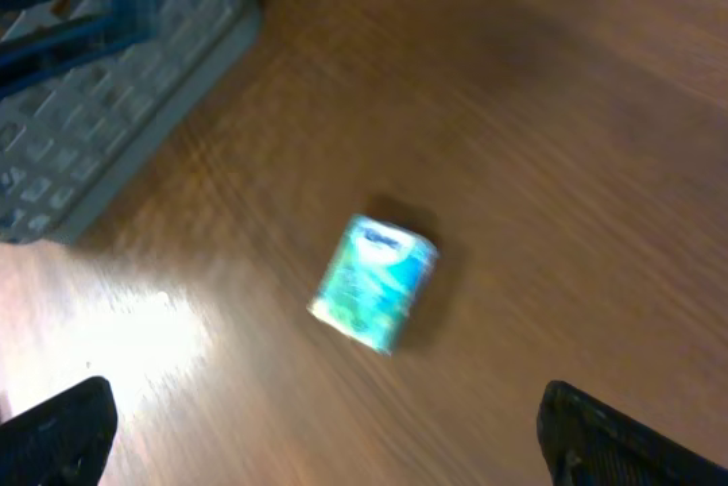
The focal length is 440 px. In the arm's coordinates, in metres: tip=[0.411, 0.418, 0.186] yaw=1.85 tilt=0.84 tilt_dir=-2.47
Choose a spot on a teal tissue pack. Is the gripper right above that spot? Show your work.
Teal tissue pack: pixel (384, 258)
Spot straight below the gripper: (454, 396)
Offset right in the image ≈ -0.032 m
Offset up in the image ≈ 0.083 m
Image right, in the arm's axes = (cos(yaw), sin(yaw)) = (cos(1.85), sin(1.85)) = (-0.276, 0.961)
Image up, in the arm's axes = (-sin(yaw), cos(yaw)) = (-0.961, -0.276)
Move = offset right × image right + offset up × image up = -0.032 × (-0.276, 0.961) + 0.083 × (-0.961, -0.276) = (-0.071, -0.054) m
New position = tip + move = (0.411, 0.418) + (-0.071, -0.054) = (0.340, 0.364) m
Length of the move = √((-0.071)² + (-0.054)²) = 0.089 m
Lined up (within 0.02 m)? 0.089 ≥ 0.02, so no
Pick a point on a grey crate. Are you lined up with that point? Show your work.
Grey crate: pixel (12, 176)
Spot straight below the gripper: (454, 396)
Offset right in the image ≈ -0.319 m
Offset up in the image ≈ 0.165 m
Image right, in the arm's axes = (cos(yaw), sin(yaw)) = (cos(1.85), sin(1.85)) = (-0.276, 0.961)
Image up, in the arm's axes = (-sin(yaw), cos(yaw)) = (-0.961, -0.276)
Move = offset right × image right + offset up × image up = -0.319 × (-0.276, 0.961) + 0.165 × (-0.961, -0.276) = (-0.071, -0.352) m
New position = tip + move = (0.411, 0.418) + (-0.071, -0.352) = (0.340, 0.066) m
Length of the move = √((-0.071)² + (-0.352)²) = 0.359 m
Lined up (within 0.02 m)? 0.359 ≥ 0.02, so no
